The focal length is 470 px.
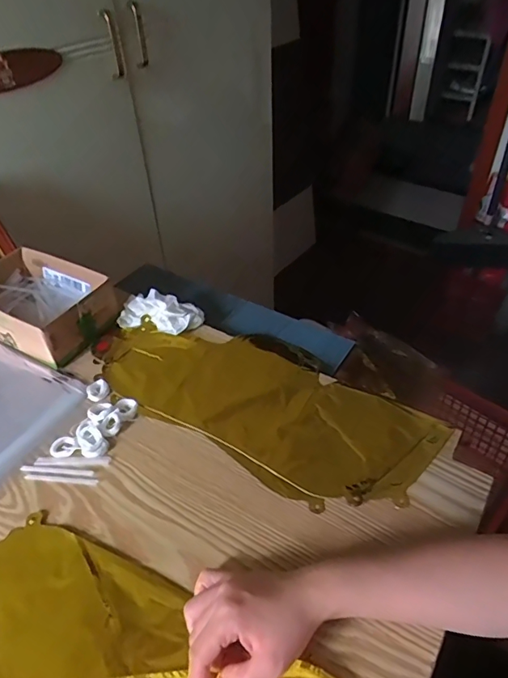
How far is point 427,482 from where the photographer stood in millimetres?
485

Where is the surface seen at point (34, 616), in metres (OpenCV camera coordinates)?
(-0.187, 0.236, 0.401)

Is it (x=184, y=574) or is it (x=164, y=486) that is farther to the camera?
(x=164, y=486)

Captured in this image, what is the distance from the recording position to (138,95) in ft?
3.353

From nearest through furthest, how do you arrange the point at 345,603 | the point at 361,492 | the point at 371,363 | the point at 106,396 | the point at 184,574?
the point at 345,603 → the point at 184,574 → the point at 361,492 → the point at 106,396 → the point at 371,363

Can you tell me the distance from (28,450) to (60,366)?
0.428 feet

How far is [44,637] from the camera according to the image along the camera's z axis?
38.8cm

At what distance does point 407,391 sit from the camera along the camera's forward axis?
1.008 m

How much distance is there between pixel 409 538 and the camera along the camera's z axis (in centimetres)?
44.1

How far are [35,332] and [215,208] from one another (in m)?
0.977

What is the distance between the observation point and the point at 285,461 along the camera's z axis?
0.510 metres

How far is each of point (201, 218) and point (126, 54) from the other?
1.970 ft

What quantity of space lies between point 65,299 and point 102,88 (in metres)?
0.472

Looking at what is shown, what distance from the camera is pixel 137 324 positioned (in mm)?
683

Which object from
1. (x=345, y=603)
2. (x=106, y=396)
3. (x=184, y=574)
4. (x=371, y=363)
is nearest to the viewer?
(x=345, y=603)

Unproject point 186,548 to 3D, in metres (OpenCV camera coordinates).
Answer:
(-0.063, 0.196, 0.441)

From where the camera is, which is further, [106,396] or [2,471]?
[106,396]

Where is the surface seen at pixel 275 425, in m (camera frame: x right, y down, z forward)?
(0.024, 0.099, 0.535)

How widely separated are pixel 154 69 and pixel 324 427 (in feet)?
2.665

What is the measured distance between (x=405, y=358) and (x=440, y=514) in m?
0.541

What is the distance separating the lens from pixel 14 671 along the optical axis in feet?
1.214

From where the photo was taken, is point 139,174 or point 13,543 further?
point 139,174

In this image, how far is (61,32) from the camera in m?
0.829
